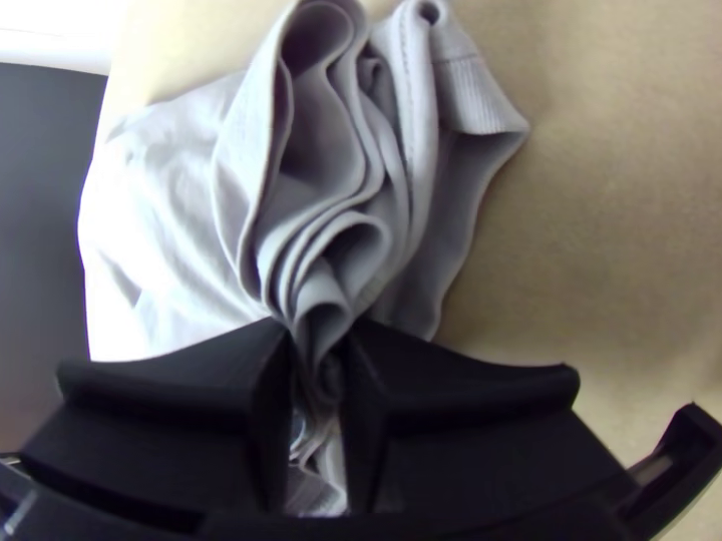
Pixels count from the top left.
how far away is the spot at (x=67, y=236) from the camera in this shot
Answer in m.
1.082 m
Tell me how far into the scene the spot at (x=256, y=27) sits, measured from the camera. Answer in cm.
13.0 cm
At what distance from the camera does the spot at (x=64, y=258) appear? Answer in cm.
109.4 cm
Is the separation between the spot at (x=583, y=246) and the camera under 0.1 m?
yes
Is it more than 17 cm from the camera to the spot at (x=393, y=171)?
no
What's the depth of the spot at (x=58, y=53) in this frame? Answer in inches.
22.0 in
